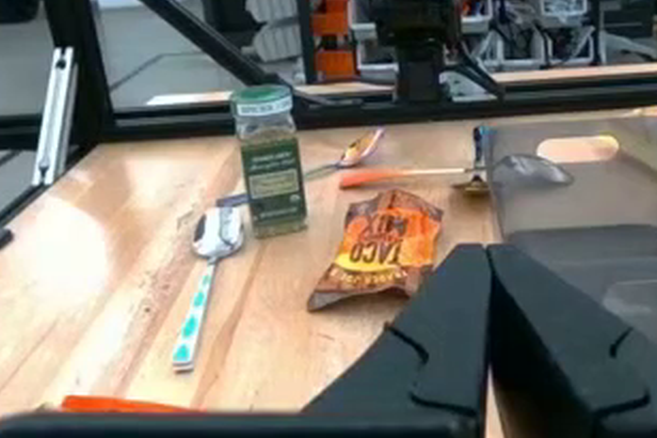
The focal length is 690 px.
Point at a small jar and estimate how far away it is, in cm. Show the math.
Location: (263, 103)
Opposite edges: (259, 86), (283, 233)
Span in the image = sqrt((283 - 259)^2 + (233 - 86)^2) = 149 px
Actual span: about 11.4 cm
Distance from the camera = focal length * actual span / span in the image = 690 * 11.4 / 149 = 52.8 cm
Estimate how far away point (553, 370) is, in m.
0.069
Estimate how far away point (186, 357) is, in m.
0.398
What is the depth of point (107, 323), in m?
0.437
